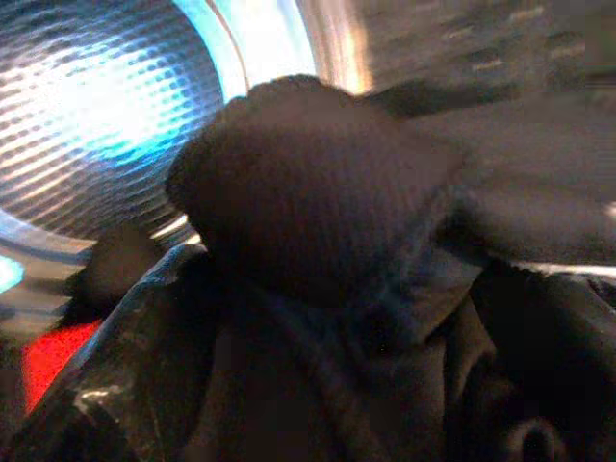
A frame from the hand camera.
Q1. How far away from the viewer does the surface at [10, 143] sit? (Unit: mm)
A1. 399 mm

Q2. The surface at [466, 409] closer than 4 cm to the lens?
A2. no

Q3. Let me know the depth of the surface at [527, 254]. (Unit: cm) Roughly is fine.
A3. 6 cm

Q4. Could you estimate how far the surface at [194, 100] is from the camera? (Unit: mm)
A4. 471 mm

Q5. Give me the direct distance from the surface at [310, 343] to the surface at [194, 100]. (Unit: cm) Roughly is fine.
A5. 46 cm

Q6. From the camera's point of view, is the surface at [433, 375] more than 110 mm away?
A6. no

